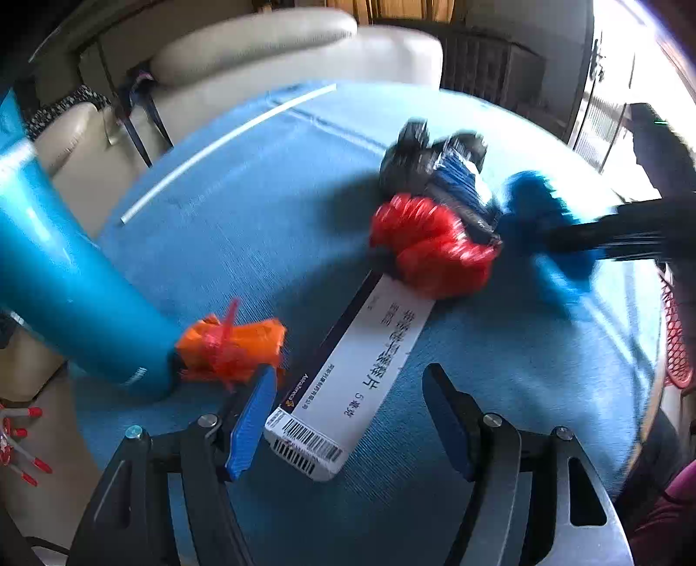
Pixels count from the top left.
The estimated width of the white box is 47 millimetres.
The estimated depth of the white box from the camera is 150 millimetres.
